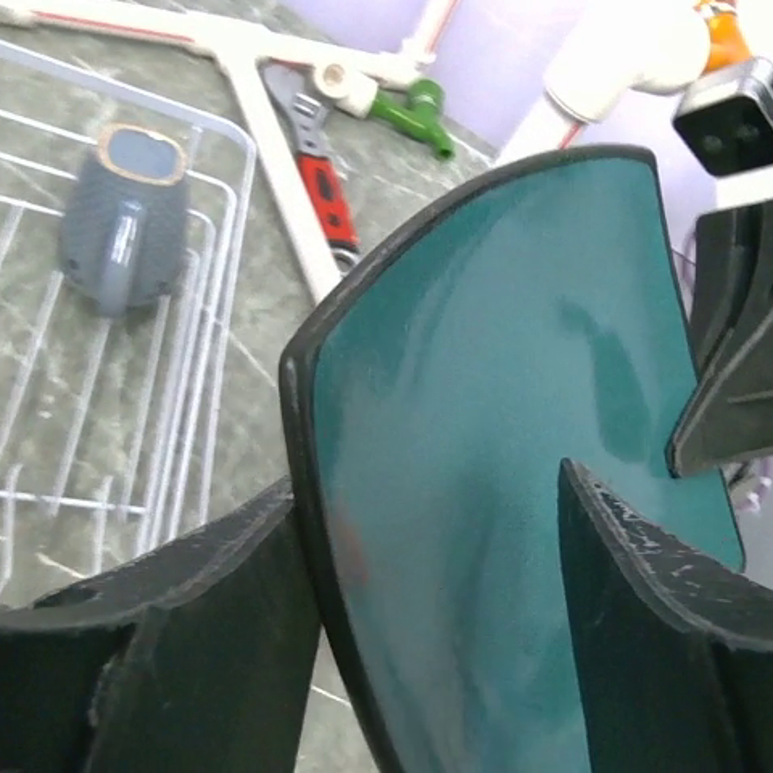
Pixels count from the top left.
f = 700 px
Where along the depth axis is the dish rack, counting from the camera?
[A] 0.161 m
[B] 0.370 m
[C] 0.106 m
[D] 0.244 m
[B] 0.370 m
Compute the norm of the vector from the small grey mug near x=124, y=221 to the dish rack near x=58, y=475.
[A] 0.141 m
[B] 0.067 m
[A] 0.141 m
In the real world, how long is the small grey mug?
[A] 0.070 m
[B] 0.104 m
[B] 0.104 m
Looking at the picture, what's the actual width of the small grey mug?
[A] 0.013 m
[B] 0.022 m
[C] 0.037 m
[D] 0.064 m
[D] 0.064 m
